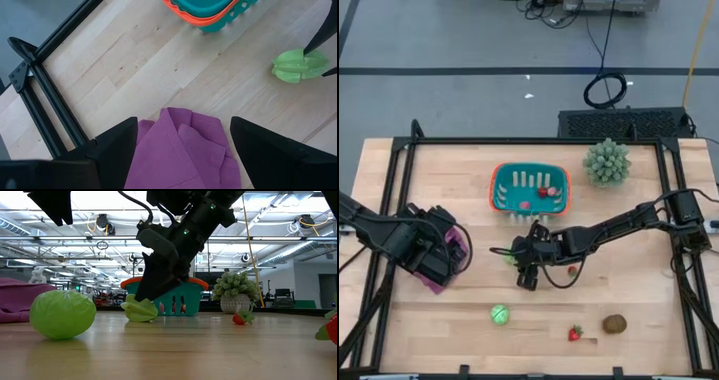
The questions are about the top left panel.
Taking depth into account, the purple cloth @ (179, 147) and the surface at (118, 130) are 16.1 centimeters apart.
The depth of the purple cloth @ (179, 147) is 23.1 centimeters.
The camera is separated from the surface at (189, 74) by 31.9 centimeters.
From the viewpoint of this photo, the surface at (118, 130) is 8.4 centimeters away.
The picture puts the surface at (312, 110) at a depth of 25.8 centimeters.
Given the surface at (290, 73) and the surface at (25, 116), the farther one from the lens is the surface at (25, 116).
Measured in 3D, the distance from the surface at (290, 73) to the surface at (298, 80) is 1.5 centimeters.
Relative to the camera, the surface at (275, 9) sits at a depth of 30.0 centimeters.
